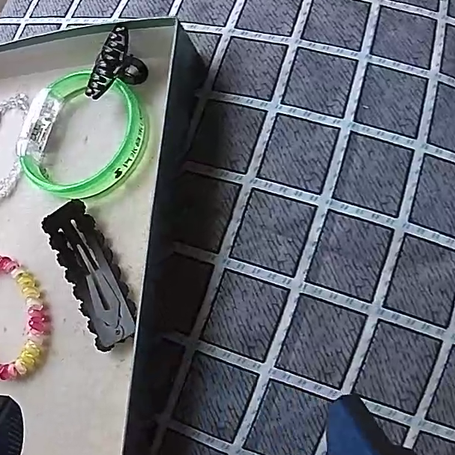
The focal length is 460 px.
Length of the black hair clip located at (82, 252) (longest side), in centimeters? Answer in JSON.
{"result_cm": 8.0}

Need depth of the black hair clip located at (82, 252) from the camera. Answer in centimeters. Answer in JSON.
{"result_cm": 24.4}

